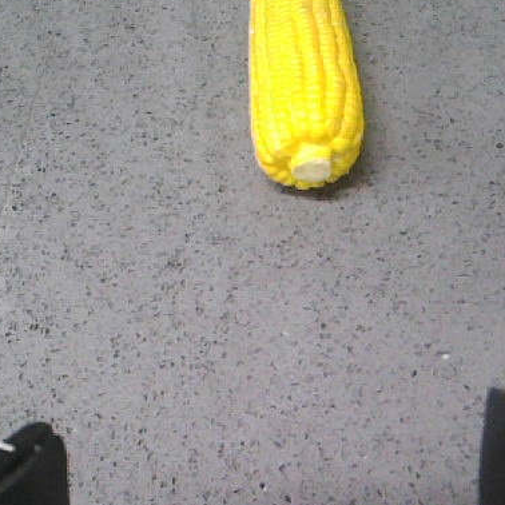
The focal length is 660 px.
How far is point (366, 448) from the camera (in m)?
0.248
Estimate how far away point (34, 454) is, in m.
0.101
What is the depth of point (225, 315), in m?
0.278
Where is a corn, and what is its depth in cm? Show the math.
Pixel: (303, 79)
Edges: (250, 84), (358, 84)
Apparent size = 358 - 250 = 108 px
Real size ≈ 5.0 cm
Depth = focal length × real size / apparent size = 660 × 5.0 / 108 = 30.6 cm
